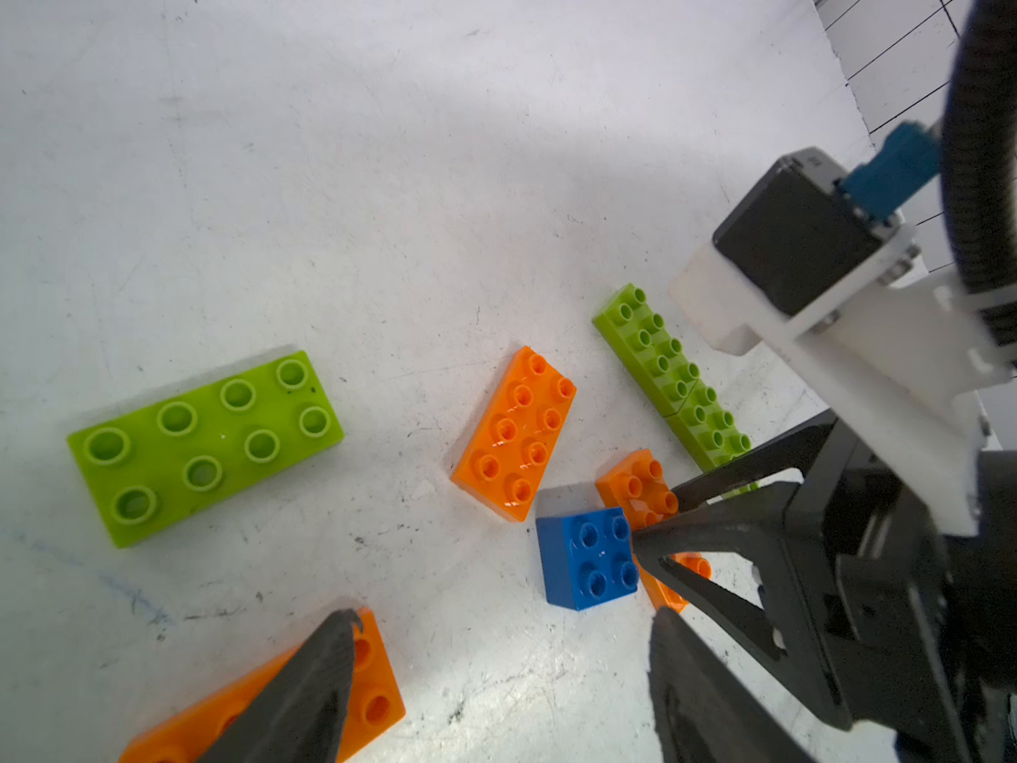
Operator: Could you tell me how long the orange brick located at 500,470 is in the real world in mm? Digits only.
Robot: 64
Operator: Planning a pinch grasp on the lime-green brick located at 174,456: how wide is it in mm? Digits only.
Robot: 31
Operator: I'm curious how wide the orange brick located at 500,470 is. Answer in mm. Digits only.
Robot: 31
